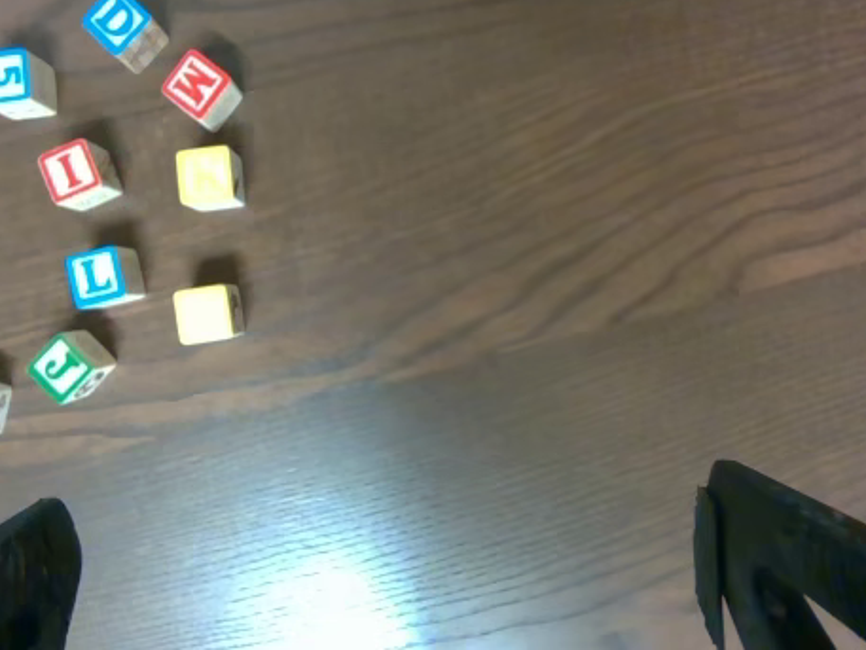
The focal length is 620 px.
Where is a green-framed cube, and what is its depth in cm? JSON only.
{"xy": [74, 364], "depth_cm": 35.0}
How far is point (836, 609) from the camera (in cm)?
6.6
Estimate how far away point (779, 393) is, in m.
0.365
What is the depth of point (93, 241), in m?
0.380
